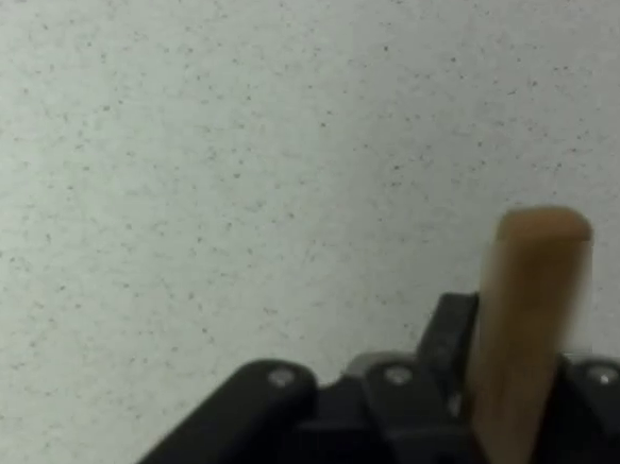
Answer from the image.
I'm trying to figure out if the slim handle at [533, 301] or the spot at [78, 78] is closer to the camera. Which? Of the slim handle at [533, 301] and the spot at [78, 78], the lower depth value goes to the slim handle at [533, 301].
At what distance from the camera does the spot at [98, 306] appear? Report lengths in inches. Along the camera's viewing axis, the spot at [98, 306] is 11.8 in out.
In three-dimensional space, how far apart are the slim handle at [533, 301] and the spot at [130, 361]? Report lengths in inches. Taking depth into account, the slim handle at [533, 301] and the spot at [130, 361] are 8.4 in apart.
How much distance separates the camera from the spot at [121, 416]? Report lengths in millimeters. The camera is separated from the spot at [121, 416] by 296 mm.
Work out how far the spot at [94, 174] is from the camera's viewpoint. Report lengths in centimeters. From the lens, the spot at [94, 174] is about 30.8 cm away.
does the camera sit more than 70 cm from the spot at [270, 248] no
